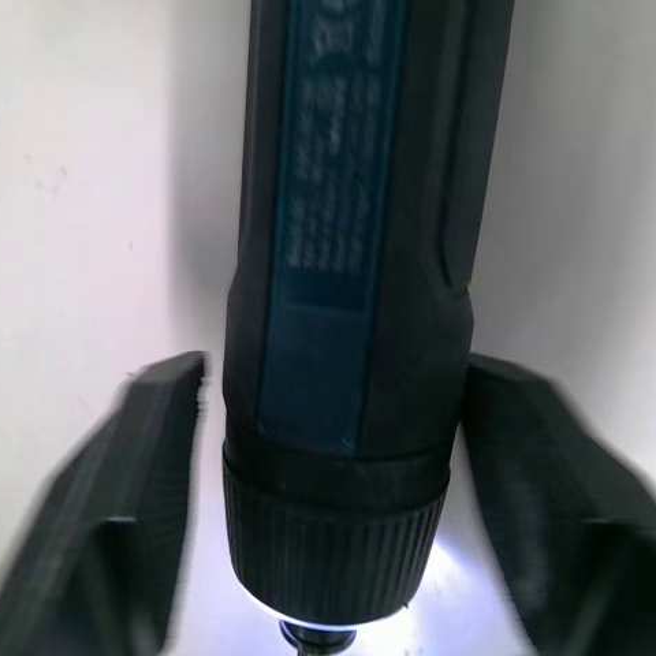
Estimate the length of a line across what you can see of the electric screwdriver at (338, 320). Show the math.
True span ≈ 3.6 cm
Edge pixels: (229, 311), (470, 331)
Apparent span = sqrt((470 - 229)^2 + (331 - 311)^2) = 242 px
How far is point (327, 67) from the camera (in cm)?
6.3
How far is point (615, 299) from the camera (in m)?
0.09
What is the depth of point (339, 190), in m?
0.07
